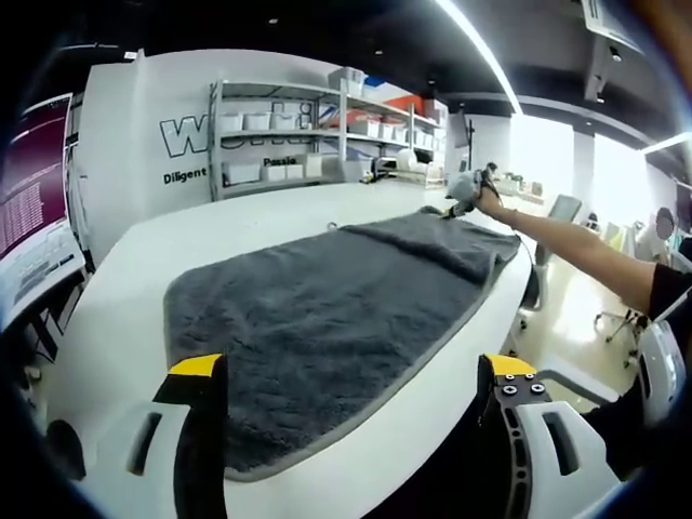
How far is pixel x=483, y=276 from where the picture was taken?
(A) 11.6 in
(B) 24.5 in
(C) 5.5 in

(A)

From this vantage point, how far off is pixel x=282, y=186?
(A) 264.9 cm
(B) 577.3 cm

(A)

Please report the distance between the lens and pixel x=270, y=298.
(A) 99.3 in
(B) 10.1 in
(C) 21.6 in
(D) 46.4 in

(B)

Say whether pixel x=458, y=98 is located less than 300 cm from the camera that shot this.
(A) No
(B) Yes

(A)

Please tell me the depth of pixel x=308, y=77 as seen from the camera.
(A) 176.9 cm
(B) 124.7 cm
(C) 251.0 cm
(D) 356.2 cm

(C)

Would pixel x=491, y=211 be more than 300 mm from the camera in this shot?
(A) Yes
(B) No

(A)

